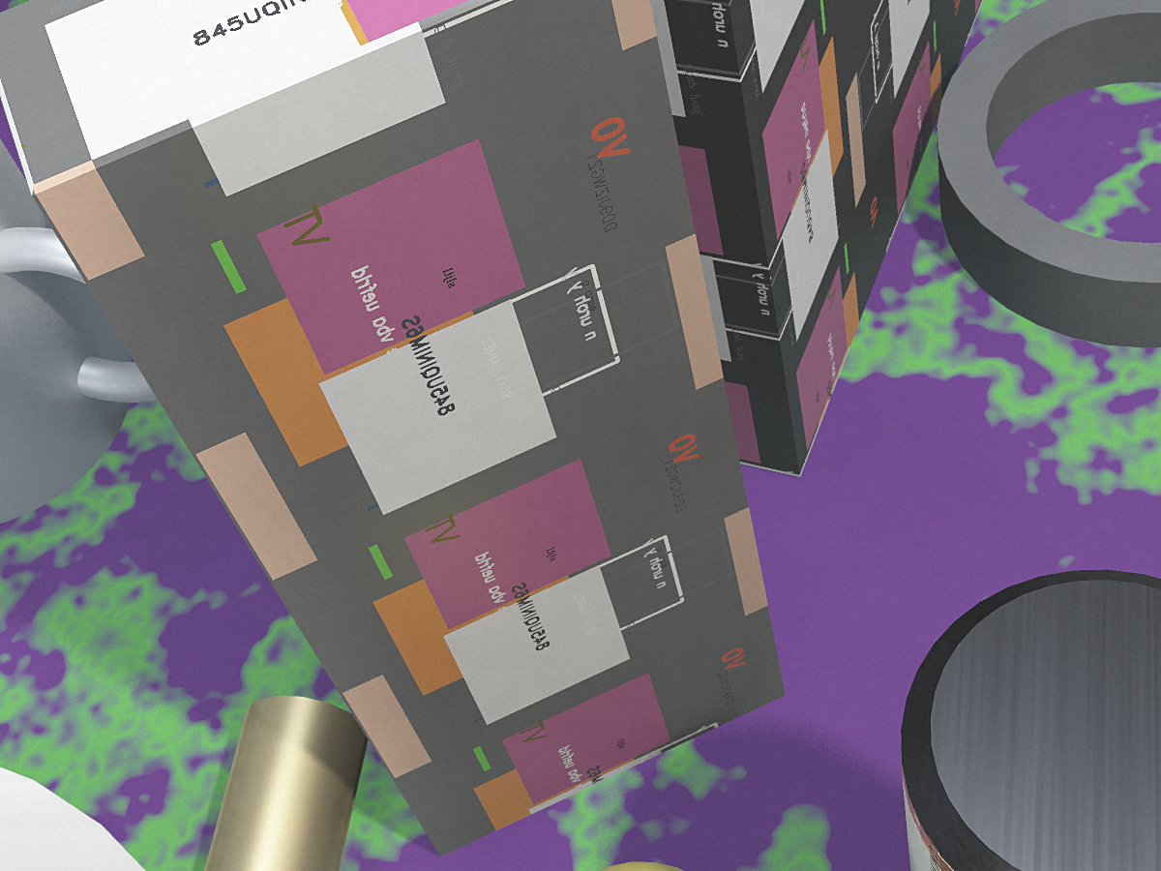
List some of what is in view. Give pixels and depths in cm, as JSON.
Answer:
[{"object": "mug", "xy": [51, 360], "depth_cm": 44.2}]

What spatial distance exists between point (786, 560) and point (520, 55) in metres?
0.20

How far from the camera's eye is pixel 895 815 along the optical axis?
376 millimetres

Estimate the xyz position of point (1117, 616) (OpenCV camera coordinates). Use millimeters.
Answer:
(72, 24, 245)

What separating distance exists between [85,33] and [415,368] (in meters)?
0.07

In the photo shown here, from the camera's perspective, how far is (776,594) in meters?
0.41

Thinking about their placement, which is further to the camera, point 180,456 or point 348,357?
point 180,456

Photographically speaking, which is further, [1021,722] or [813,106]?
[813,106]

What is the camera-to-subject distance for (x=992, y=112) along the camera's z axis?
1.499ft

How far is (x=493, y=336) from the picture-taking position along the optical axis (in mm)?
274

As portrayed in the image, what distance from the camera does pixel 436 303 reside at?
0.866 feet

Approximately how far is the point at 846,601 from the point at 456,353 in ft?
0.53

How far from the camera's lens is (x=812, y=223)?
0.39 metres

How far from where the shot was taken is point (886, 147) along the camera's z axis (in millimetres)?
438

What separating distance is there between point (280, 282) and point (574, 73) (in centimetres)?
4.9

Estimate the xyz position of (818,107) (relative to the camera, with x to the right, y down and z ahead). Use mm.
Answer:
(49, -67, 376)

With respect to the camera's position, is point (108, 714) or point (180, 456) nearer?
point (108, 714)

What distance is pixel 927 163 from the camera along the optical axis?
0.48 m
